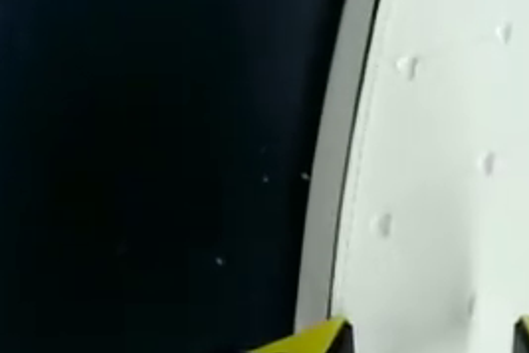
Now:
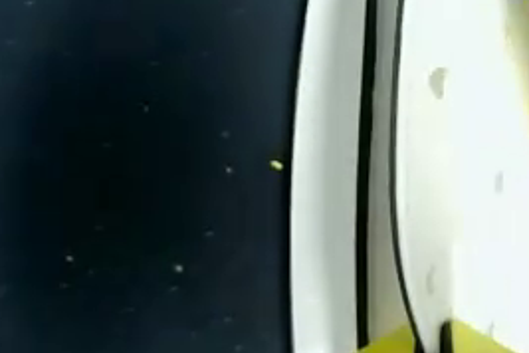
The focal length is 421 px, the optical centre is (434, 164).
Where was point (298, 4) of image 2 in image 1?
[324, 38]
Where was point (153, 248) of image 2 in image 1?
[196, 243]
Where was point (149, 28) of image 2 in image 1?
[197, 54]
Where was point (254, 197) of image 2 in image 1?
[285, 202]
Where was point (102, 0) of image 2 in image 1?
[154, 27]
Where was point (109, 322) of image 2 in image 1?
[152, 306]
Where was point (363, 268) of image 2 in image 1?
hidden
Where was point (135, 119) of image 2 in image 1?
[185, 132]
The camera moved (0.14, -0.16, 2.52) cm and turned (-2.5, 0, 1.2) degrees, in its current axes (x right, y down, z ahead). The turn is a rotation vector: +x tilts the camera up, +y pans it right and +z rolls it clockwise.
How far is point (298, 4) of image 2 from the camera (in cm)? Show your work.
In image 1: (324, 38)
Lens distortion: too large to triangulate
Depth: about 13.1 cm
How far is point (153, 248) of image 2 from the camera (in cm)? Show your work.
In image 1: (196, 243)
Lens distortion: too large to triangulate
Depth: about 10.2 cm
